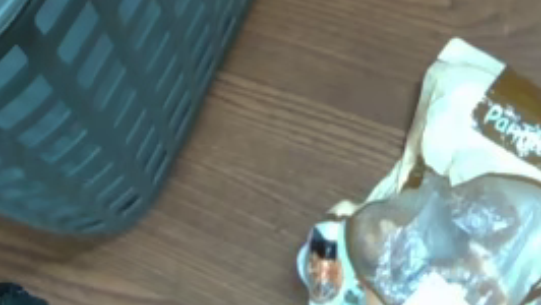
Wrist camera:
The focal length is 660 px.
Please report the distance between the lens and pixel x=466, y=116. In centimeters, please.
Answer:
42.9cm
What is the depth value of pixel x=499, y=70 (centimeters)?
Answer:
45.1cm
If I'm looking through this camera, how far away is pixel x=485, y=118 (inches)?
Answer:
16.8in
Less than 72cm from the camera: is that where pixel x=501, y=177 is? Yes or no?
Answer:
yes
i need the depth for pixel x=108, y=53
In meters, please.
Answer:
0.295m
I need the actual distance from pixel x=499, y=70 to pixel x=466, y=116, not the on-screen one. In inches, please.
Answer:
2.0in
